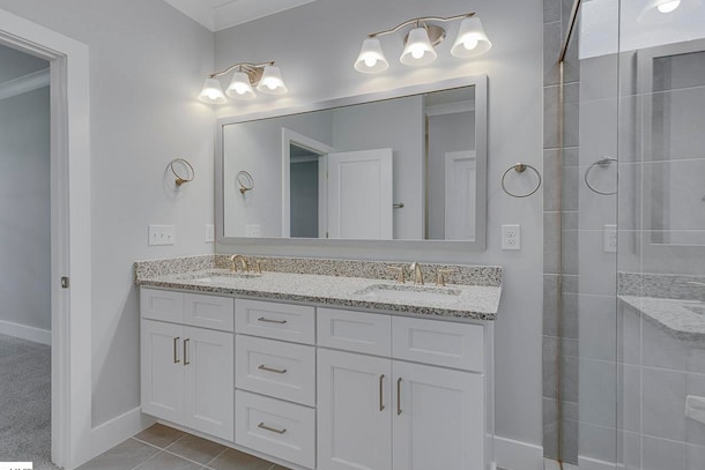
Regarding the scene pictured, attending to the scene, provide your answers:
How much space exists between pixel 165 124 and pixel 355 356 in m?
1.75

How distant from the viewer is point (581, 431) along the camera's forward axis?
4.85 ft

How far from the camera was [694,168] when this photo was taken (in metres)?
0.73

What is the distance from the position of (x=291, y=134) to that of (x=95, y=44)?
1071 millimetres

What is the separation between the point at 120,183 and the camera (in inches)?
75.9

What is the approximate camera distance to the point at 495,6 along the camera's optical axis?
1.77 metres

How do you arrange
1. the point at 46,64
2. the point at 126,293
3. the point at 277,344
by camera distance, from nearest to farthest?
1. the point at 277,344
2. the point at 126,293
3. the point at 46,64

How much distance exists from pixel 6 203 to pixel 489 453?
4.58m

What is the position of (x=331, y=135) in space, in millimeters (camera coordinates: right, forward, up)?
(-126, 2149, 586)

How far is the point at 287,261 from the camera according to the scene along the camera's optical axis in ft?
7.50

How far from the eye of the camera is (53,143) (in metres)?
1.74

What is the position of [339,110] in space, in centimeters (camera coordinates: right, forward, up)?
(-8, 212, 72)

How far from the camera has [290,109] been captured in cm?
225

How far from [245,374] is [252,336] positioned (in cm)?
18

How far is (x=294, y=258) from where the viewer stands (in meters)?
2.27

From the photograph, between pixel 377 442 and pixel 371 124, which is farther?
pixel 371 124

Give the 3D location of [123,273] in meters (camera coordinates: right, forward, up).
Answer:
(-1.24, 1.96, -0.21)

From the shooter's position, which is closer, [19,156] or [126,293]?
[126,293]

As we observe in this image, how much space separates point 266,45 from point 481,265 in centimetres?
189

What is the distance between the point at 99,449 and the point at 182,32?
2.39 meters

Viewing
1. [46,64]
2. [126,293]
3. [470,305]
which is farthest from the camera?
[46,64]

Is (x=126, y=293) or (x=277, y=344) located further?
(x=126, y=293)

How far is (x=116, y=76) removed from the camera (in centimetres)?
190
